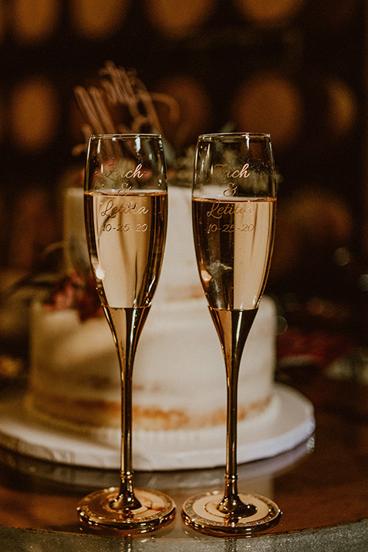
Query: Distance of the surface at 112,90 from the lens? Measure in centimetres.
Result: 101.1
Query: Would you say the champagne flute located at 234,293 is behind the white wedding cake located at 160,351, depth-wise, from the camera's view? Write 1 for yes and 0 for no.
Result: 0
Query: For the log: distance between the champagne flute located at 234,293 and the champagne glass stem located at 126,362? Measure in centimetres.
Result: 9.2
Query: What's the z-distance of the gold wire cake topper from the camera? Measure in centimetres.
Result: 101.7
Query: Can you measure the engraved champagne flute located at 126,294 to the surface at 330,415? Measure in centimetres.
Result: 31.9
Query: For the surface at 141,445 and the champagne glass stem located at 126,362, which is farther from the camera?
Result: surface at 141,445
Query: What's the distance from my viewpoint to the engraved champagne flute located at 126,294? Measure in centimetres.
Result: 78.1
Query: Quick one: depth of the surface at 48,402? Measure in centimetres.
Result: 99.1
